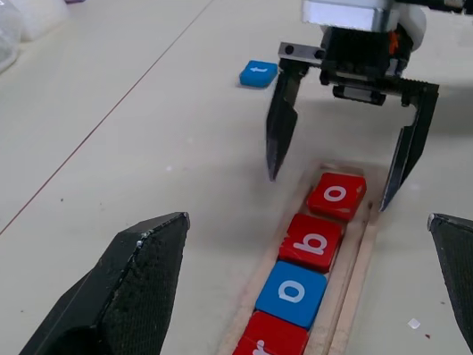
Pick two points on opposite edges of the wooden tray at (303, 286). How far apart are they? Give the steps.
True size ≈ 5.8 cm
Opposite edges: (254, 272), (357, 302)
Apparent size = √((357 - 254)² + (302 - 272)²) = 107 px
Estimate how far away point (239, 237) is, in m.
0.22
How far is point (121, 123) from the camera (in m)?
0.30
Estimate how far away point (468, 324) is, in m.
0.08
